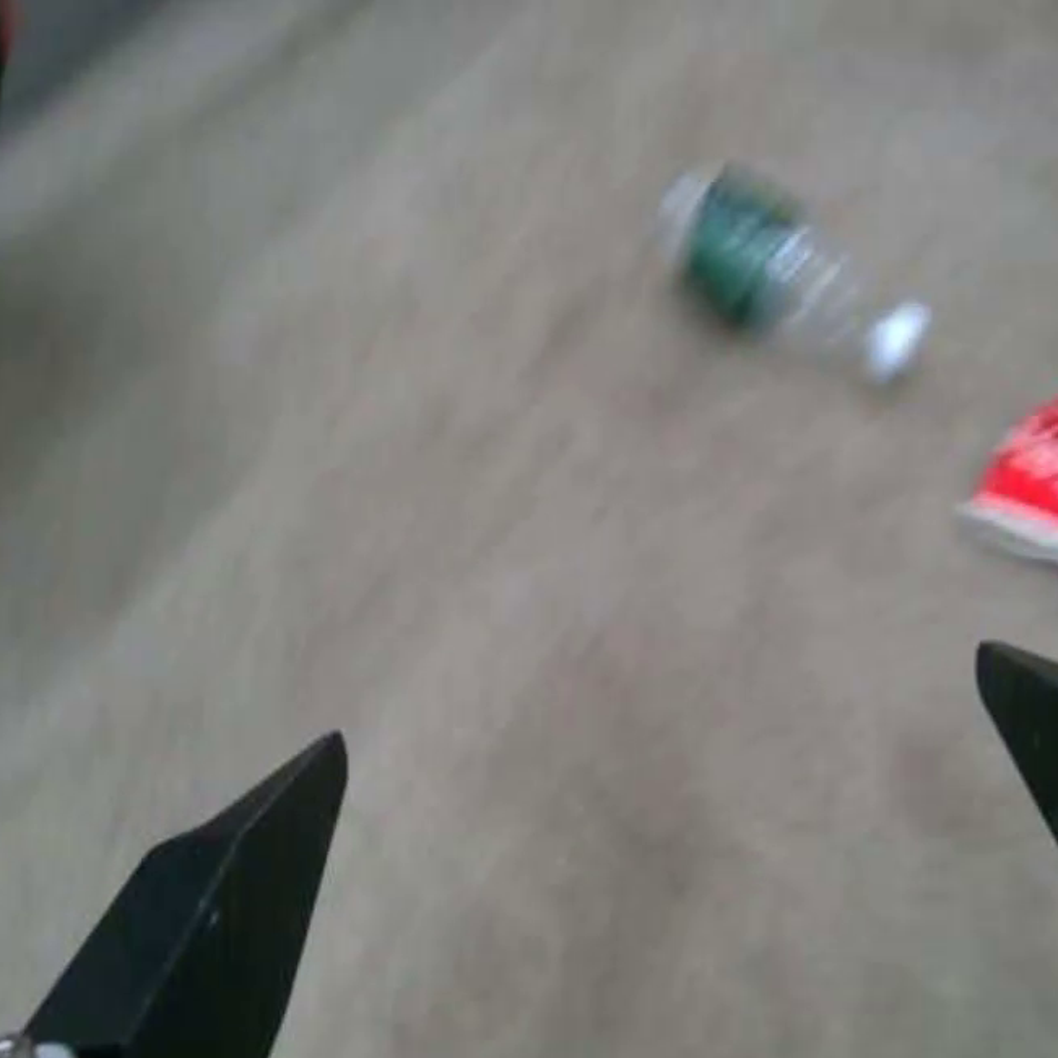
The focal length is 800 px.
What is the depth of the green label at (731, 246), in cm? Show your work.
Actual span ≈ 5.0 cm
Edge pixels: (692, 237), (773, 256)
Apparent span = sqrt((773 - 692)^2 + (256 - 237)^2) = 83 px
Distance from the camera = focal length * actual span / apparent span = 800 * 5.0 / 83 = 48.2 cm
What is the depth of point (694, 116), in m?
0.669
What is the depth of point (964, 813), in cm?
36.5
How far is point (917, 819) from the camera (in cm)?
36.4
